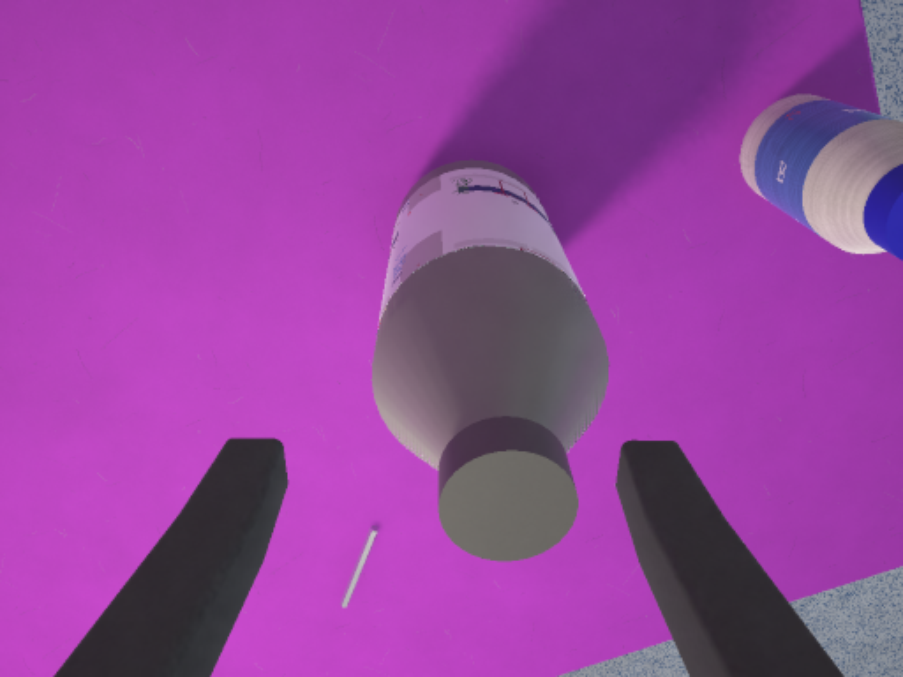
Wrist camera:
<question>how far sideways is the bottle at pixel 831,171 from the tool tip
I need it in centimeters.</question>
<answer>12.4 centimetres right</answer>
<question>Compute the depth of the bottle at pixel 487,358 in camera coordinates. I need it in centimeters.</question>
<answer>17.5 centimetres</answer>
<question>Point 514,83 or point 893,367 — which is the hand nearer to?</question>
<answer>Point 514,83</answer>
